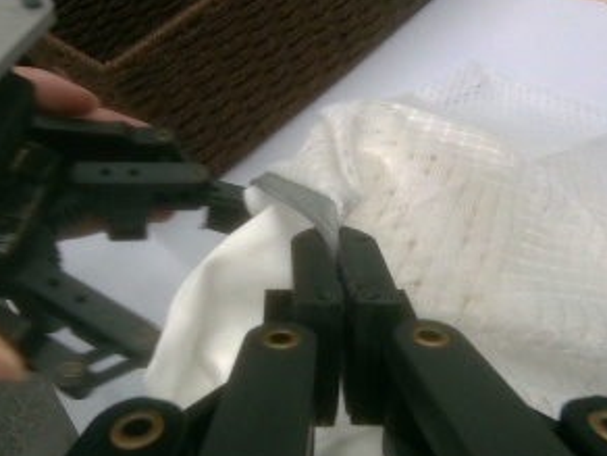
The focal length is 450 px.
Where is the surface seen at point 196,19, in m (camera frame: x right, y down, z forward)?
(-0.064, -0.125, 0.269)

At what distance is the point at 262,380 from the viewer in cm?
6.1

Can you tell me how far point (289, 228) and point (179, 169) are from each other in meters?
0.063

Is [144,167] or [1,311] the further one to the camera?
[144,167]

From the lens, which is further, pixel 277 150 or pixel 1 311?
pixel 277 150

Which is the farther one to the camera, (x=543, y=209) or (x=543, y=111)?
(x=543, y=111)

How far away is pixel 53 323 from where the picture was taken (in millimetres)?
136

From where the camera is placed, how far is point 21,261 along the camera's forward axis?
0.447 feet

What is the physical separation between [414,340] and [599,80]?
334 millimetres

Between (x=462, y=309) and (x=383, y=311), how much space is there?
141 millimetres

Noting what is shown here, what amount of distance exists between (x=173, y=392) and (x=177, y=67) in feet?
0.709

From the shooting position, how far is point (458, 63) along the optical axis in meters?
0.362

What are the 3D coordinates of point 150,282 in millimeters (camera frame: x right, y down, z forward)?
(-107, 38, 312)

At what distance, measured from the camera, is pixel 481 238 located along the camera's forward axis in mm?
224

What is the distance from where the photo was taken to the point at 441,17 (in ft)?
1.310

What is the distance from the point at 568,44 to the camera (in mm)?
344

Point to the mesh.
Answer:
(516, 242)

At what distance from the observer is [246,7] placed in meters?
0.288
